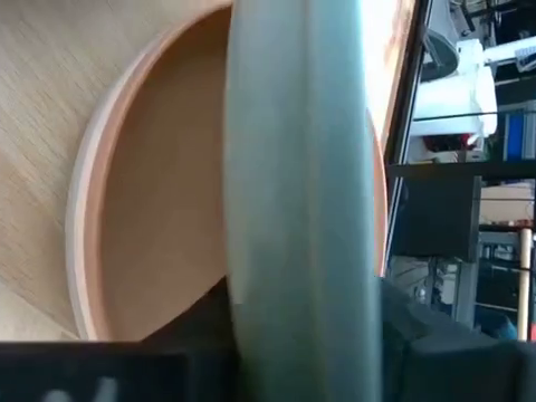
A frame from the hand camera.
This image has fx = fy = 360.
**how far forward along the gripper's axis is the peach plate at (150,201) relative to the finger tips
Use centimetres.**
3.7cm.

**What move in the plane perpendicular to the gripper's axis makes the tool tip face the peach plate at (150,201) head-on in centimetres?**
Left: 5.6cm; up: 0.6cm.

